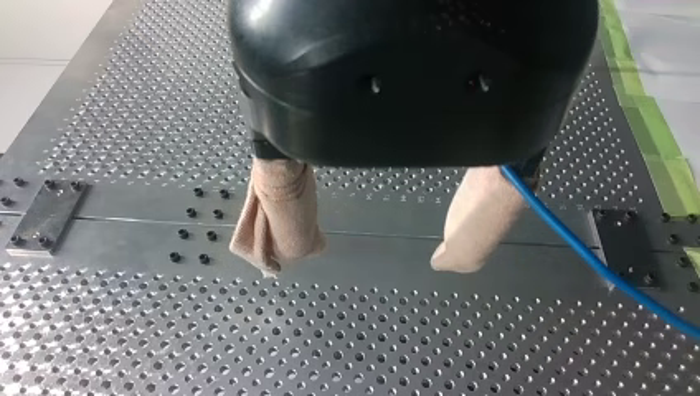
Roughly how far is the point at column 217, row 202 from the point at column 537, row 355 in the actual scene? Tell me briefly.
Best guess: 37.0 cm.
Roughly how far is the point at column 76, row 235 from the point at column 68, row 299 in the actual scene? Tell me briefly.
Best guess: 8.0 cm.
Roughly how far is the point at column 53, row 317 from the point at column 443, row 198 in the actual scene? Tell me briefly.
Best guess: 41.7 cm.
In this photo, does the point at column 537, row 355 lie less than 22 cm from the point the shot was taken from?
no
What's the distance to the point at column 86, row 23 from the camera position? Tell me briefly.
It's roughly 89.8 cm from the lens.
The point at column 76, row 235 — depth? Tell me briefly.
The camera is 54.0 cm from the point at column 76, row 235.
